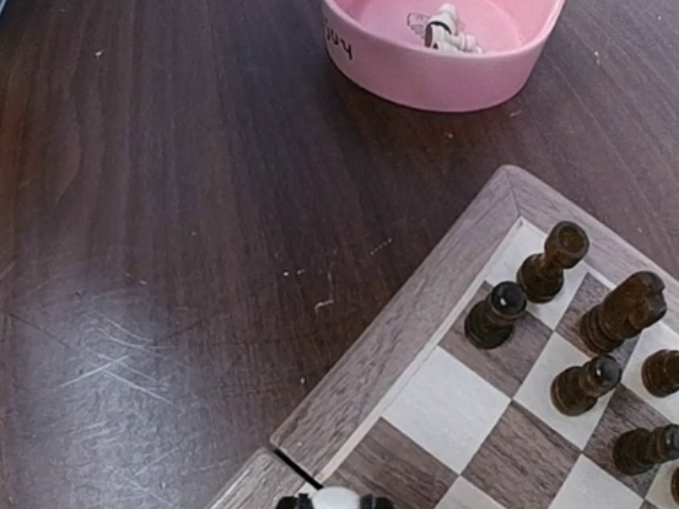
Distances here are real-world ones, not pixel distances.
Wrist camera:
distance the point at <350, 138> to the point at <636, 322>: 15.1 cm
the point at <327, 350> camera distance: 18.1 cm
est. distance the point at <50, 470> to the point at <266, 460>: 9.3 cm
deeper of the point at <636, 322> and the point at <50, 470>: the point at <50, 470>
camera-to-point at <582, 155> distance: 22.9 cm
